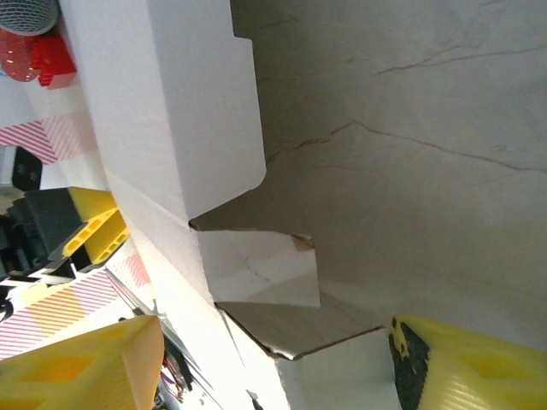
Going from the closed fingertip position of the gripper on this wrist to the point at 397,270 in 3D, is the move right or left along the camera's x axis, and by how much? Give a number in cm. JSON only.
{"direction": "right", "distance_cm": 4.1}

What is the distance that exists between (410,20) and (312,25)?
0.031 metres

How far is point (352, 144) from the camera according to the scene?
106 mm

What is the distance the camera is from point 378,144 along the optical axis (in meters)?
0.099

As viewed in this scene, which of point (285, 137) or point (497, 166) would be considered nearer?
point (497, 166)

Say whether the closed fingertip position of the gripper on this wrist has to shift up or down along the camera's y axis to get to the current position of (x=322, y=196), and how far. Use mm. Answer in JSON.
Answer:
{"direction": "up", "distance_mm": 39}

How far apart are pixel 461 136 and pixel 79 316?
2.877ft

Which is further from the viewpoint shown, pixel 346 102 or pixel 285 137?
pixel 285 137

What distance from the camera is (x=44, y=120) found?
1.891 feet

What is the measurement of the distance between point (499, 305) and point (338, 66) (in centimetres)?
8.1

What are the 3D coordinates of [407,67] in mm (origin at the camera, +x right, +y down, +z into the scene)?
(35, -35, 84)

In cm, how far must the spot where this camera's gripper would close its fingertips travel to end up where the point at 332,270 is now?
5.3

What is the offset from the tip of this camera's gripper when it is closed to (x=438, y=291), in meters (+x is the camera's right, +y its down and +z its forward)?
(0.051, -0.009, 0.010)

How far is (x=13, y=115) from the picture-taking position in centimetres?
64.6

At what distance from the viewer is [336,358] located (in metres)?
0.085

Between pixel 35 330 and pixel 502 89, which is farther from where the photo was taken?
pixel 35 330

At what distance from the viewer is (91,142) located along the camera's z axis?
371mm

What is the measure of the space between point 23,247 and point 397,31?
303mm

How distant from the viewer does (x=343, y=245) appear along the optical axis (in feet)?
0.420

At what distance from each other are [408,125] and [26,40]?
0.341m

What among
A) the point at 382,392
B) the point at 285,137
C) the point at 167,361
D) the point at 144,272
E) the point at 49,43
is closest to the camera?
the point at 382,392

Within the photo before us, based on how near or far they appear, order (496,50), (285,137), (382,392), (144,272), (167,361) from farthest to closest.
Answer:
(167,361), (144,272), (285,137), (382,392), (496,50)

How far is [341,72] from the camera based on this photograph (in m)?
0.099

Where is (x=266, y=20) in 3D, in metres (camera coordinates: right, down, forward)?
(-0.001, -0.063, 0.112)

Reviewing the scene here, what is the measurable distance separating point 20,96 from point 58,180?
0.568ft

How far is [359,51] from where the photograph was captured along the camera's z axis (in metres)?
0.092

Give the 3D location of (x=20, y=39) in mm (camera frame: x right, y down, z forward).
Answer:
(-217, -145, 289)
